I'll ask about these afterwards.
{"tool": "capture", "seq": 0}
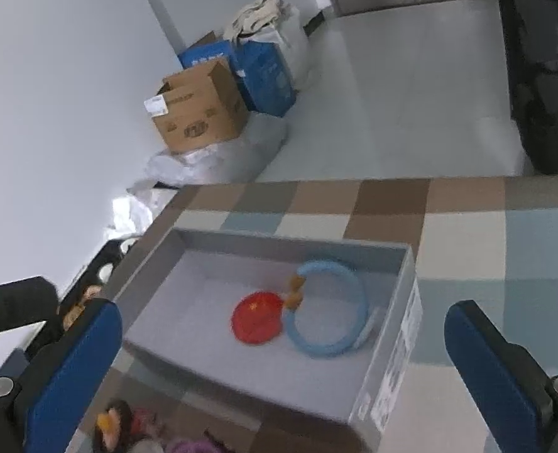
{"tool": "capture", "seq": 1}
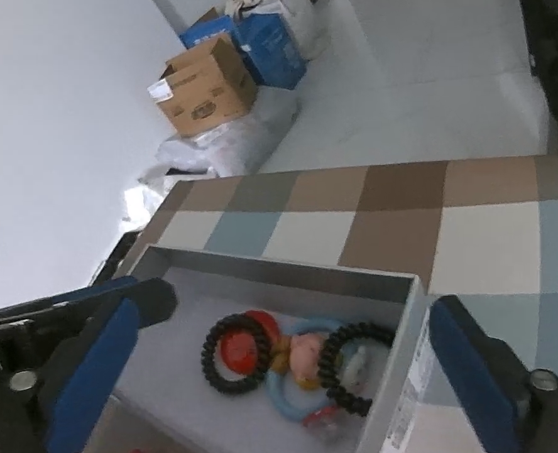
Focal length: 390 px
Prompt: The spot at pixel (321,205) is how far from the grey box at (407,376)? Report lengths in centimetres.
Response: 17.0 centimetres

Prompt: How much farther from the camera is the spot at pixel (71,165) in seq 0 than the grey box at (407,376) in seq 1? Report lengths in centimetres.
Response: 88.2 centimetres

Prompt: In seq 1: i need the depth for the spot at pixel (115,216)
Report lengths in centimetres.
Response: 112.2 centimetres

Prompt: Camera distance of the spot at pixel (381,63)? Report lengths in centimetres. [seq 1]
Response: 122.4 centimetres

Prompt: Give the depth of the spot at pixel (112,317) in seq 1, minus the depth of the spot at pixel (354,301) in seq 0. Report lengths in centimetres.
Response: -15.0 centimetres

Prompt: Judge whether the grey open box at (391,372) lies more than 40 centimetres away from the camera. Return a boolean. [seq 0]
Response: false

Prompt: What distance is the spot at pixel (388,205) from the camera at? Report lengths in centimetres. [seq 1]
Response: 25.8 centimetres

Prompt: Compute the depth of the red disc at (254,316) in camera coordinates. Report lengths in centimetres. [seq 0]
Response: 26.8 centimetres

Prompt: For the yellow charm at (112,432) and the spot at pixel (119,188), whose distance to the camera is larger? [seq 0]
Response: the spot at pixel (119,188)

